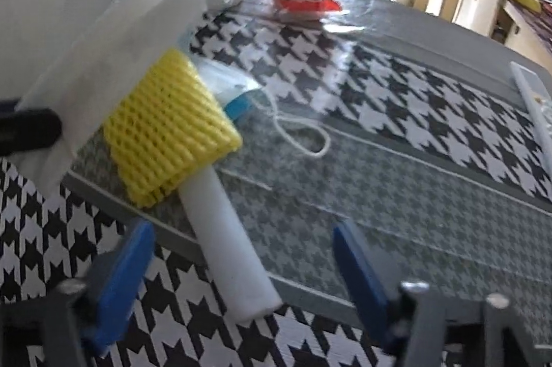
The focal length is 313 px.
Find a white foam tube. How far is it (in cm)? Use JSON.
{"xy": [229, 244], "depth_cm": 13.4}
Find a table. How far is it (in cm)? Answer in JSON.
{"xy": [421, 122], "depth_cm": 20.4}
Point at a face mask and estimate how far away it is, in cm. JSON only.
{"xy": [242, 96], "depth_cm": 19.0}
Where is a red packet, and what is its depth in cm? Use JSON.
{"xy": [305, 4], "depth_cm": 28.1}
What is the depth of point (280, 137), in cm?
19.1
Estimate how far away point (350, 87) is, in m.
0.228
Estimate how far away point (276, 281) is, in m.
0.132
